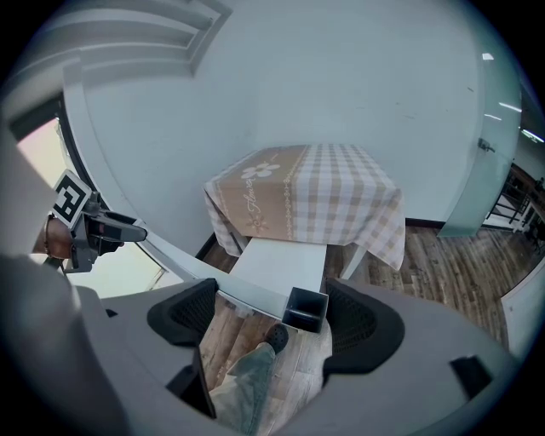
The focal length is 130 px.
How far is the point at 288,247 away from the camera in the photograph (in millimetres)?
599

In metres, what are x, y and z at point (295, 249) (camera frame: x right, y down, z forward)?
(0.101, 0.154, 0.582)

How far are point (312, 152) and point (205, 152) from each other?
90.0 centimetres

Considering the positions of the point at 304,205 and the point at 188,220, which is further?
the point at 188,220

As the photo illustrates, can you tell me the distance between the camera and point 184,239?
0.908m

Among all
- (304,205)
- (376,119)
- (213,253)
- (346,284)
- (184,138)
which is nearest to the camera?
(346,284)

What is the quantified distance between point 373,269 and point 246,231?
0.944 meters

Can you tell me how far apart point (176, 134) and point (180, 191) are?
0.427 metres

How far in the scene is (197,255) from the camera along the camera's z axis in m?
1.031

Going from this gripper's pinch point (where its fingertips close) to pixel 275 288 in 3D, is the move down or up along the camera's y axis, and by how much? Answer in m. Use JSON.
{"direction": "down", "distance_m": 0.212}

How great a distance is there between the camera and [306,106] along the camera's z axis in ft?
2.169

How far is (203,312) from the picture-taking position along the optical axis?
0.244 feet

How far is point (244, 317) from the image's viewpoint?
2.302ft

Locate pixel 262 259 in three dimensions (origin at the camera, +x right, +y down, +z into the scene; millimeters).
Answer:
(-52, 196, 577)

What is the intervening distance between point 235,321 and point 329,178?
3.139 feet

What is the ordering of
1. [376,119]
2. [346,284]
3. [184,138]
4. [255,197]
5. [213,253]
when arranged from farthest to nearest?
[213,253] > [184,138] > [376,119] > [255,197] > [346,284]

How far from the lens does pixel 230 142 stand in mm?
971

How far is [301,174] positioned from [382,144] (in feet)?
2.386

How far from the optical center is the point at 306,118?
0.711 m

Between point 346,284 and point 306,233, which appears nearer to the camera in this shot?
point 346,284

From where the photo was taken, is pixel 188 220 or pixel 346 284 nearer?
pixel 346 284

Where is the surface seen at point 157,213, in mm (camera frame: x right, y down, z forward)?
(-774, -22, 687)

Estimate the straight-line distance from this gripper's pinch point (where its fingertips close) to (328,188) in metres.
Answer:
0.357

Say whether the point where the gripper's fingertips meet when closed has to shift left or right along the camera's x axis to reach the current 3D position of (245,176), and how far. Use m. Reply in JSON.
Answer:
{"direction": "left", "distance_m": 0.110}

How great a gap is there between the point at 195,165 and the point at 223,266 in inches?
34.53

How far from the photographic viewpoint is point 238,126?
2.835 ft

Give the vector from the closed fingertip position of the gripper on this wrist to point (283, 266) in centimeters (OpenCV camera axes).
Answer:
(4.6, 15.7, 42.2)
